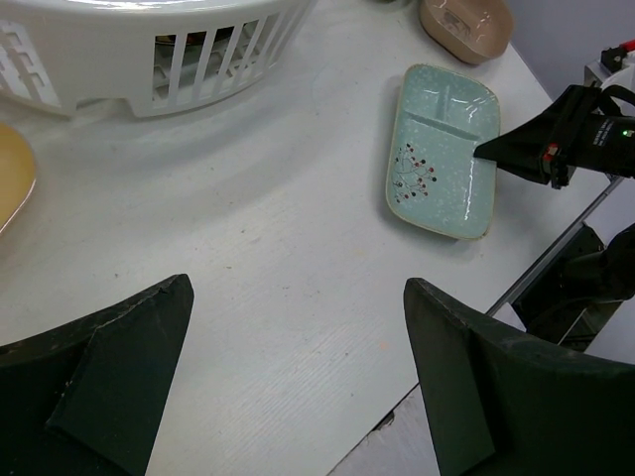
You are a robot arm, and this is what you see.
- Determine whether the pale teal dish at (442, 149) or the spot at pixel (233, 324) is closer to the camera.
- That would be the spot at pixel (233, 324).
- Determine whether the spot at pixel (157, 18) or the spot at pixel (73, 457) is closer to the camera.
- That would be the spot at pixel (73, 457).
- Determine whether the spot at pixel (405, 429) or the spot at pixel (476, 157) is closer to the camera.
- That would be the spot at pixel (405, 429).
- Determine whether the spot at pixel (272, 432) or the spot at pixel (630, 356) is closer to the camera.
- That would be the spot at pixel (272, 432).
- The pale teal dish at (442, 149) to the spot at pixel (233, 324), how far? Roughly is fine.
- Around 32 cm, point to point.
